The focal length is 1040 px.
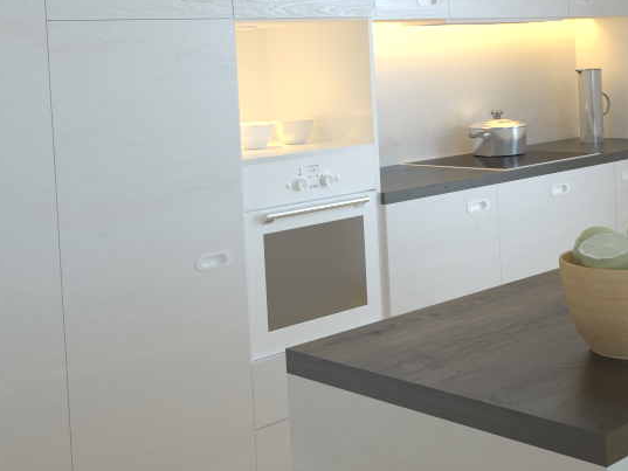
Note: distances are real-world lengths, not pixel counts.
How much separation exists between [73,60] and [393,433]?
62.2 inches

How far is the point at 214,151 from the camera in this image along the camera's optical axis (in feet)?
10.0

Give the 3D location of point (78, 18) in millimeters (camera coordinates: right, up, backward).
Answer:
(-625, 575, -2718)

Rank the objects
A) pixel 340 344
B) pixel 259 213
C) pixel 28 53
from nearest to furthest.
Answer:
pixel 340 344
pixel 28 53
pixel 259 213

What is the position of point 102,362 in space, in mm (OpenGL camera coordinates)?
(-568, -337, -2882)

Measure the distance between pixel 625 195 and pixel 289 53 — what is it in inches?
67.2

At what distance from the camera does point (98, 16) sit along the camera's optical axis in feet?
9.04

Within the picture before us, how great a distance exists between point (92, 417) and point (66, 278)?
0.39 m

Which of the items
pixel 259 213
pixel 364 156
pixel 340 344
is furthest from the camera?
pixel 364 156

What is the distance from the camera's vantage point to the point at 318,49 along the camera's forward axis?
3.64 meters

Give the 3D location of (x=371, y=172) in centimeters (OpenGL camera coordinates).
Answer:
(19, 21, -351)

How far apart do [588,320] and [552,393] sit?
6.7 inches

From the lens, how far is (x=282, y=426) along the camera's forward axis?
131 inches

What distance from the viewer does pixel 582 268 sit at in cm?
152

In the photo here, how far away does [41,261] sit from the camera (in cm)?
273

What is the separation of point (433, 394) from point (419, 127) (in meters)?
3.08

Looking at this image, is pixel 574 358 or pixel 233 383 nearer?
pixel 574 358

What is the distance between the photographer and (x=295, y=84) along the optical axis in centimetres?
377

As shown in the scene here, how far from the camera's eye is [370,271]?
3.55 metres

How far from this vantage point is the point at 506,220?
3.98m

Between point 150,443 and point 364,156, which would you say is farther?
point 364,156

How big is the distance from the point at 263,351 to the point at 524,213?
52.0 inches

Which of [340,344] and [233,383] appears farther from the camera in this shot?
[233,383]
